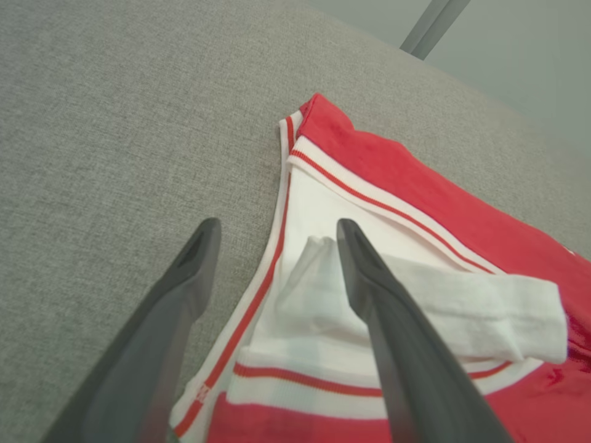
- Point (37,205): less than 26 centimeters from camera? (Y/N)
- Y
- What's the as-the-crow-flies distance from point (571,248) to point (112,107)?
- 33.5 centimeters
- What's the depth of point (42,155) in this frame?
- 11.8 centimeters
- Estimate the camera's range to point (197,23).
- 20.8 centimeters
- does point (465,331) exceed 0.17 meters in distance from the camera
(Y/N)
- N
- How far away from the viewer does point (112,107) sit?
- 14.2 centimeters
